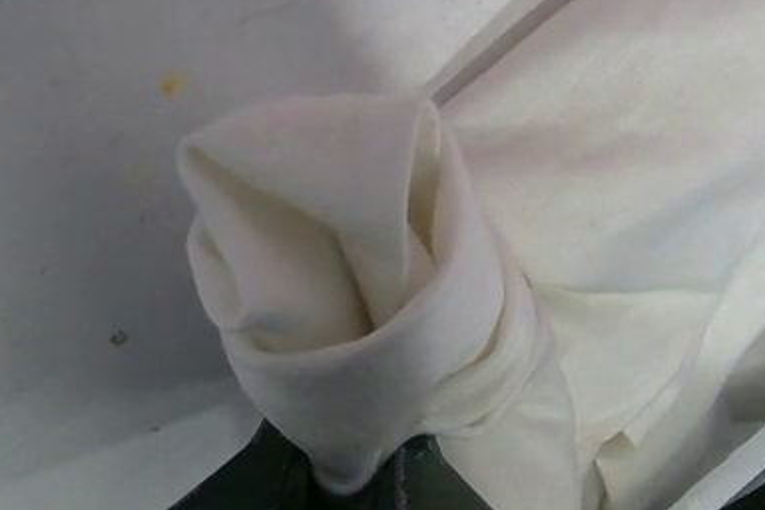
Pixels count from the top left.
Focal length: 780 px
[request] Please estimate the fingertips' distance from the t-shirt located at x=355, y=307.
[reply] 1.5 in
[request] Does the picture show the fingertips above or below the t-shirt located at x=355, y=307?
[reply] below
